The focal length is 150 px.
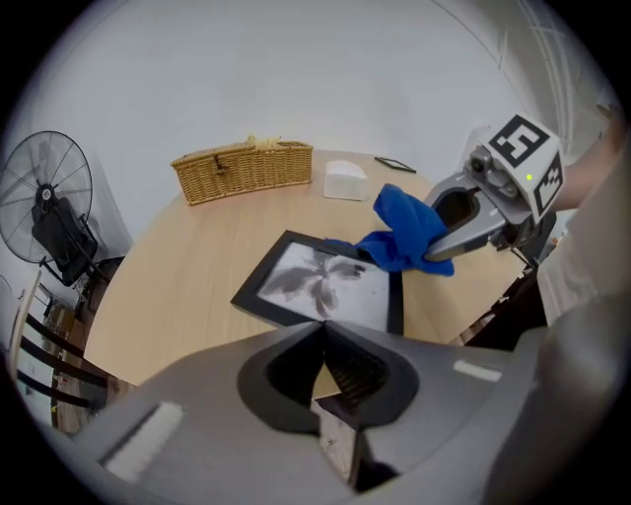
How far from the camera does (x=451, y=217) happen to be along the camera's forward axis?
0.160 meters

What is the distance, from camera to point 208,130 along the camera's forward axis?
0.585 m

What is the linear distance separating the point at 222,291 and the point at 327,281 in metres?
0.114

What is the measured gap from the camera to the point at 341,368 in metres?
0.079

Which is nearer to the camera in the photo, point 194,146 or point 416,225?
point 416,225

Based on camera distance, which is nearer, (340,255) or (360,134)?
(340,255)

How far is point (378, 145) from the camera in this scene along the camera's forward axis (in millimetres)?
801

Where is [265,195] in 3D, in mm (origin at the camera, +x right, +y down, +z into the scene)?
(-111, -121, 298)

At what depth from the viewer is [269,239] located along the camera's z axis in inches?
7.99

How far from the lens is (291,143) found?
0.358 meters

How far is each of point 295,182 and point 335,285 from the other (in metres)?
0.292

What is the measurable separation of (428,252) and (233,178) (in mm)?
366

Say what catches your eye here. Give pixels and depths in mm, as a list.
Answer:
- woven wicker basket (244, 170): 272 mm
- light wooden bench (186, 246): 181 mm
- small white box (344, 182): 279 mm

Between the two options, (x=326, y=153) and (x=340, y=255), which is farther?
(x=326, y=153)

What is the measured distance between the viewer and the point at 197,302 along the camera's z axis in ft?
0.417

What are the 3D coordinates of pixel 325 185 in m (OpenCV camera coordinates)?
(0.017, -0.135, 0.287)

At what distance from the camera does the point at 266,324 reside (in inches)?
4.83

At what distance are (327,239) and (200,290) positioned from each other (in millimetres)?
173
